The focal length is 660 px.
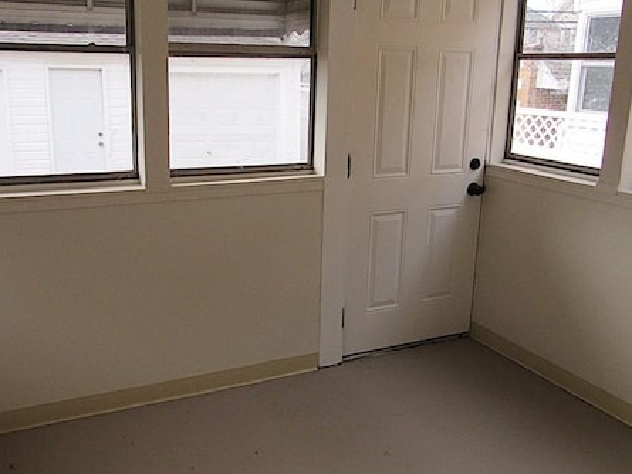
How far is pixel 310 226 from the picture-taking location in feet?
10.3

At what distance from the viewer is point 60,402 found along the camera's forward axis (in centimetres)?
277

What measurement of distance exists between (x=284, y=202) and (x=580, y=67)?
1498 mm

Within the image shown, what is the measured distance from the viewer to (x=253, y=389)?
3.13m

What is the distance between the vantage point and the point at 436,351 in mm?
3609

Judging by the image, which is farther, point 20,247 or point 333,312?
point 333,312

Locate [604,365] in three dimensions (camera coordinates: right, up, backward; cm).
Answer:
(130, -58, -303)

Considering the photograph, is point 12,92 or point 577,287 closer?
point 12,92

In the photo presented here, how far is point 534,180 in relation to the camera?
3261 mm

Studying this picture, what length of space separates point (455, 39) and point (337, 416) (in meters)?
1.91

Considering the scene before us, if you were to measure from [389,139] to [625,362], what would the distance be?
1458mm

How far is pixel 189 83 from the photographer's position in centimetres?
278

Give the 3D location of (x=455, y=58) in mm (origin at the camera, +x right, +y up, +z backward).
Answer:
(696, 895, -3303)

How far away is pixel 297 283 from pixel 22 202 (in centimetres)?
130

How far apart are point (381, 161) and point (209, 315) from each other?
1.13m

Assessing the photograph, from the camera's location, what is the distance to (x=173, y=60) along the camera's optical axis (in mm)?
2736

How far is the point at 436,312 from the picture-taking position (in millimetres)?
3669

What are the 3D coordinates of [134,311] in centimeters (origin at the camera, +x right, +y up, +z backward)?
(-79, -32, -284)

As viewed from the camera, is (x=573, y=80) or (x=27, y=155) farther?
(x=573, y=80)

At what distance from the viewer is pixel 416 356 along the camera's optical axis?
3530 millimetres

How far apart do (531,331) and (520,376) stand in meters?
0.24
